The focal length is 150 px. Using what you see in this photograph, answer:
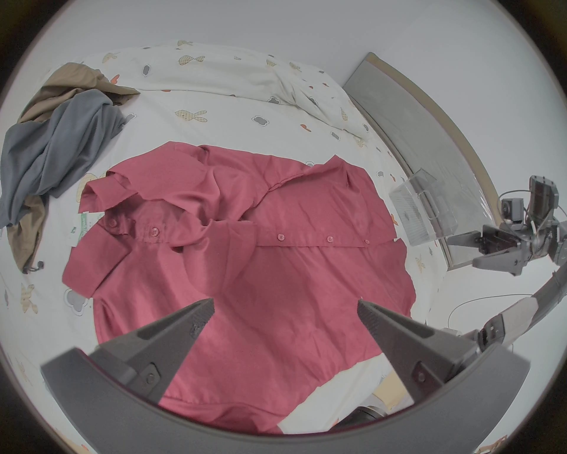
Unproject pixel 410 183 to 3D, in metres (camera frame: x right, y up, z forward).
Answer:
(0.417, 0.143, 0.404)

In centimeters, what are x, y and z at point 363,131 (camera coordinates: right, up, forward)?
(34.0, 40.5, 53.7)

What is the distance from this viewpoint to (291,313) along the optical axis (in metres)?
0.20

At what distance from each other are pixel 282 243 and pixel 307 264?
5.3 cm

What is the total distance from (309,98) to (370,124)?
73.6 centimetres

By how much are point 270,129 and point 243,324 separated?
16.42 inches

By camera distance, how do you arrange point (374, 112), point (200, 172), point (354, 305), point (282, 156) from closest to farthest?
1. point (200, 172)
2. point (354, 305)
3. point (282, 156)
4. point (374, 112)

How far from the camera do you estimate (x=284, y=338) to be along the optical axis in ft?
0.59

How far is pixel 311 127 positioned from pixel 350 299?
491 mm

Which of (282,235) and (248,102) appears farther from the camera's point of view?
(248,102)

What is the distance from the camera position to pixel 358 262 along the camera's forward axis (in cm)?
28.4

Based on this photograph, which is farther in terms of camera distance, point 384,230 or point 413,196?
point 413,196

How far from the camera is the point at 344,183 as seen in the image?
1.178 ft

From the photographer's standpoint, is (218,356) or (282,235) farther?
(282,235)

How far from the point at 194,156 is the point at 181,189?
0.08 m

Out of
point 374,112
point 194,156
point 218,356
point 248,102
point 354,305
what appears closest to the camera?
point 218,356

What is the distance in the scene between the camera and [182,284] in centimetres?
16.1

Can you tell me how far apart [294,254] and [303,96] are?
0.53 metres

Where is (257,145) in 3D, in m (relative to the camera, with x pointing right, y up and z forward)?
(-0.058, 0.179, 0.308)

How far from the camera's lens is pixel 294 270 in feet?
0.75

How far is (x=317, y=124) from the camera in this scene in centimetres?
46.4

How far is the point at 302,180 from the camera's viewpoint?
0.31 metres

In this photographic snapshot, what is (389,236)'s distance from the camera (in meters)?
0.33
